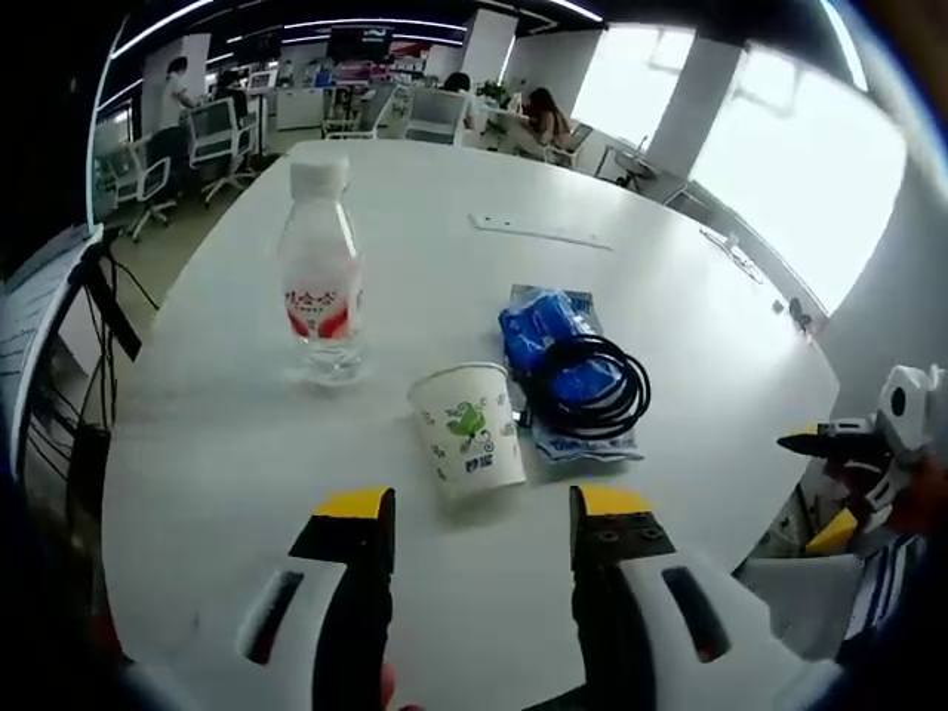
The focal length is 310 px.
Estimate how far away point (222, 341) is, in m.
0.228
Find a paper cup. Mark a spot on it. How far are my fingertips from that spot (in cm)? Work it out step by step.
Where the fingertips would meet: at (477, 472), depth ≈ 12.4 cm
Paper cup: at (462, 400), depth ≈ 19.1 cm
Ahead = object depth - fingertip depth = 19.1 - 12.4 = 6.7 cm
Right of the fingertips ≈ -1.0 cm
Down from the fingertips ≈ -2.1 cm
Straight-line distance = sqrt(ahead^2 + right^2 + down^2) = sqrt(6.7^2 + (-1.0)^2 + (-2.1)^2) = 7.1 cm
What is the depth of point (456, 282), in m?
0.366
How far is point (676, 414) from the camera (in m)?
0.314
